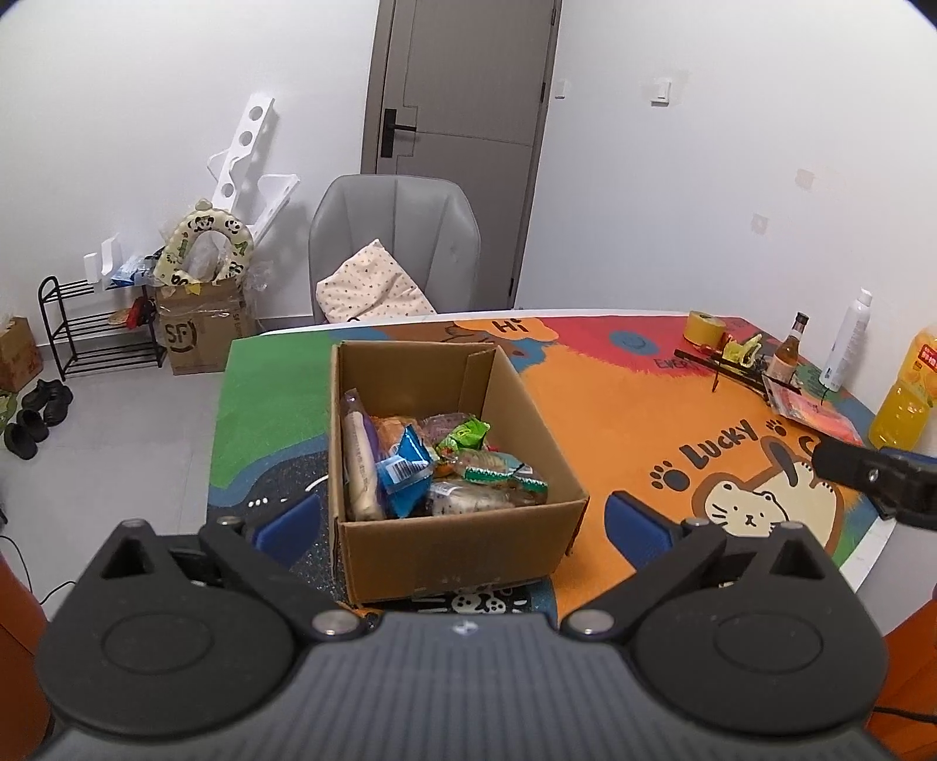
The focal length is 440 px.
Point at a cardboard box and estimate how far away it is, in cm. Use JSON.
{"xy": [444, 553], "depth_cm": 25.2}
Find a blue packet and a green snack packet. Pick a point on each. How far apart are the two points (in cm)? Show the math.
Blue packet: at (404, 474), depth ≈ 30.8 cm
Green snack packet: at (469, 434), depth ≈ 37.6 cm
Offset across the image ≈ 5.2 cm
Depth offset = 37.6 − 30.8 = 6.8 cm
Distance = √(offset across the image² + depth offset²) = √(5.2² + 6.8²) = 8.6 cm
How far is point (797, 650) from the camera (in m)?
0.042
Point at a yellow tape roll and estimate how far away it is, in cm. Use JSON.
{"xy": [704, 328], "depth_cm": 74.6}
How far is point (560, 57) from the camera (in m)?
1.633
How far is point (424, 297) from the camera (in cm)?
119.4
